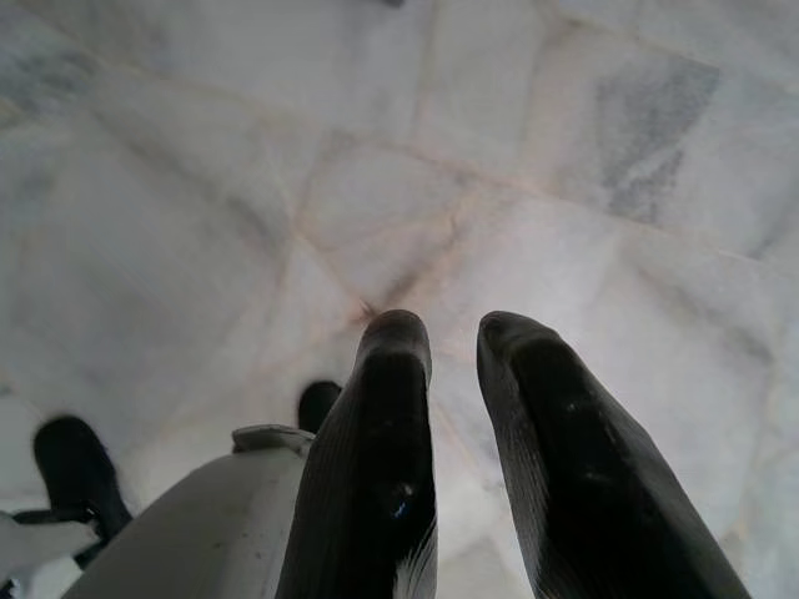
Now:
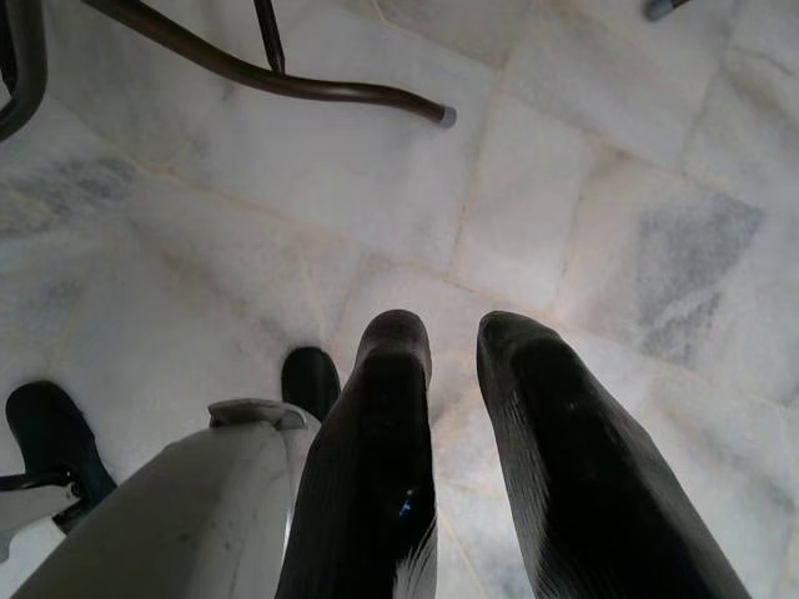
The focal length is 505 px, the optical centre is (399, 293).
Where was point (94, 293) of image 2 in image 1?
[65, 183]
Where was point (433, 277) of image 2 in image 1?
[396, 152]
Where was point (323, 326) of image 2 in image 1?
[291, 203]
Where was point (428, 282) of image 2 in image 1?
[391, 157]
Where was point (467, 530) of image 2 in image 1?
[447, 396]
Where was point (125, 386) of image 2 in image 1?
[102, 272]
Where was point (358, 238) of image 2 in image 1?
[319, 118]
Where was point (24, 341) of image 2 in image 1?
out of view
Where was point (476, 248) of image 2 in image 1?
[435, 122]
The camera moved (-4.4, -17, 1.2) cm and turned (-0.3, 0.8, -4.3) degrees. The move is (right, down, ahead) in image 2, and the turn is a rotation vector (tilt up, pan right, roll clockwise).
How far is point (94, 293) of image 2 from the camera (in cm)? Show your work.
Same point in image 1: (65, 183)
Lens distortion: small
Corrected for the turn = (65, 183) rotated by (0.3, -0.8, 4.3) degrees = (64, 154)
Disparity in y = 154 − 293 = -139 px
Pixels from centre = 154 − 293 = -139 px
Depth = (focal length × move down − pixels from centre × move ahead) ÷ disparity = (505 × (-17) − (-139) × 1.2) ÷ (-139) = (-8585 − (-166.8)) ÷ (-139) = -8418.2 ÷ (-139) = 60.6 cm
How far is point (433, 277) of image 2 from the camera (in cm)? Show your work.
Same point in image 1: (396, 152)
Lens distortion: small
Corrected for the turn = (396, 152) rotated by (0.3, -0.8, 4.3) degrees = (400, 149)
Disparity in y = 149 − 277 = -128 px
Pixels from centre = 149 − 293 = -144 px
Depth = (focal length × move down − pixels from centre × move ahead) ÷ disparity = (505 × (-17) − (-144) × 1.2) ÷ (-128) = (-8585 − (-172.8)) ÷ (-128) = -8412.2 ÷ (-128) = 65.7 cm
